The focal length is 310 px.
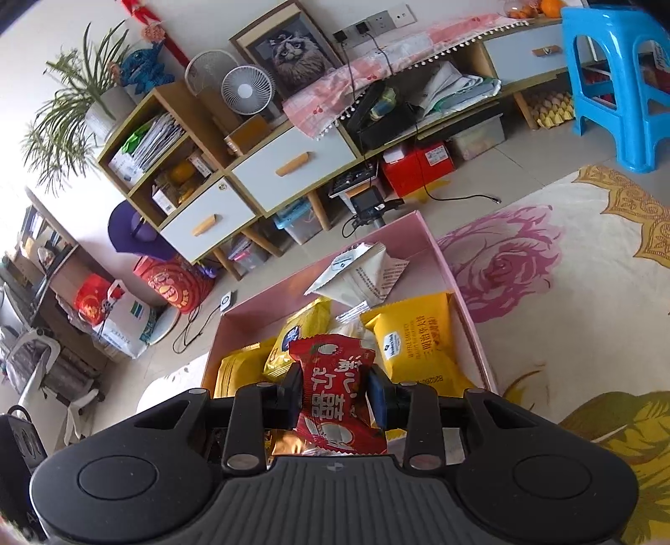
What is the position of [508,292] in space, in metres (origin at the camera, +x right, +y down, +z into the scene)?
(0.135, -0.003, 0.218)

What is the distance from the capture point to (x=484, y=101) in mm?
749

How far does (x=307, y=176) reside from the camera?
0.96 m

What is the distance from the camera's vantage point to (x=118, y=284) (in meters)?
1.36

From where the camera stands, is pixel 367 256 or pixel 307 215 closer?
pixel 367 256

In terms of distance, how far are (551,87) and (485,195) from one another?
0.69 m

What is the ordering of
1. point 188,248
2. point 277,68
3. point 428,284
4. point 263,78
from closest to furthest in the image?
1. point 428,284
2. point 263,78
3. point 277,68
4. point 188,248

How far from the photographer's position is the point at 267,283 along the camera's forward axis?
1.15m

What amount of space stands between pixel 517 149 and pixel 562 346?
963 mm

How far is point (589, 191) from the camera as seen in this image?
22.0 centimetres

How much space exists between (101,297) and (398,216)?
4.904 ft

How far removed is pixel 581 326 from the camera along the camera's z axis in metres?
0.17

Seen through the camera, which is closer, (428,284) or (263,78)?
(428,284)

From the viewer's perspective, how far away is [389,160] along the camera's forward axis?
3.107 ft

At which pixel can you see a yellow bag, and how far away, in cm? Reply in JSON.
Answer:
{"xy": [413, 344], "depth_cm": 18.4}

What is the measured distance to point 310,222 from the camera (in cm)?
113.8

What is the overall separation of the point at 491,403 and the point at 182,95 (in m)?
1.19

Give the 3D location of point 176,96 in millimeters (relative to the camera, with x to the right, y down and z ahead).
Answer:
(-541, -675, 790)
